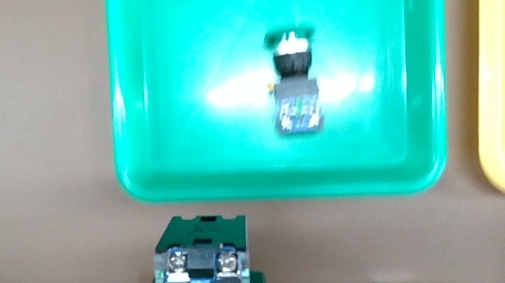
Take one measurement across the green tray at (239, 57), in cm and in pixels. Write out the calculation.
Actual size ≈ 24.9 cm
Opposite edges: (109, 59), (443, 55)
Size in pixels = √((443 - 109)² + (59 - 55)²) = 334 px
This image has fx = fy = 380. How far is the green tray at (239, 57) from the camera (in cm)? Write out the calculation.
Depth = focal length · actual size / size in pixels = 380 · 24.9 / 334 = 28.3 cm
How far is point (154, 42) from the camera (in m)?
0.316
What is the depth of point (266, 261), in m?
0.320
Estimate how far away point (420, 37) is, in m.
0.285
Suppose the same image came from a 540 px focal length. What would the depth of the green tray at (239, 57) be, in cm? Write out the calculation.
Depth = focal length · actual size / size in pixels = 540 · 24.9 / 334 = 40.3 cm
